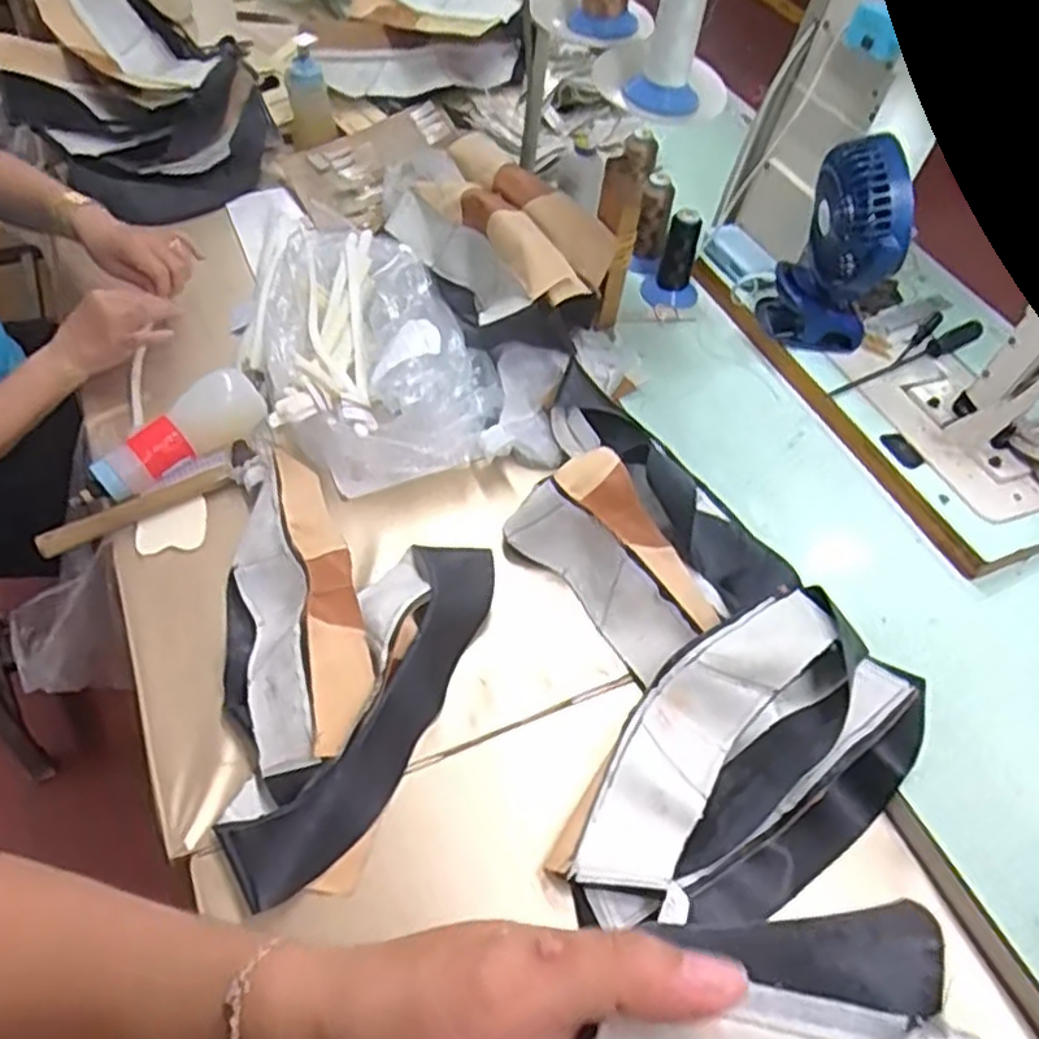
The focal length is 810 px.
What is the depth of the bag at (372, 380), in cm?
89.5
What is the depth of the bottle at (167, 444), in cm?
81.9
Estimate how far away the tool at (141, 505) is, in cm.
80.2
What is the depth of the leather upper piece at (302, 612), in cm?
71.5
